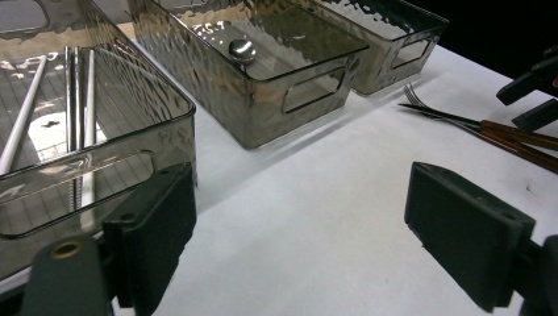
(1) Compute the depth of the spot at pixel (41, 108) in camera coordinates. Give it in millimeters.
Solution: Somewhere near 266 millimeters.
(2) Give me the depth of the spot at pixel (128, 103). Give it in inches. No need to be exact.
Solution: Approximately 11 inches.
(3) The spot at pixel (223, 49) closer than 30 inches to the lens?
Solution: Yes.
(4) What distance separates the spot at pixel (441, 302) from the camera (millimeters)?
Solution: The camera is 200 millimeters from the spot at pixel (441, 302).
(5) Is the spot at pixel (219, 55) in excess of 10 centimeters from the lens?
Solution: Yes.
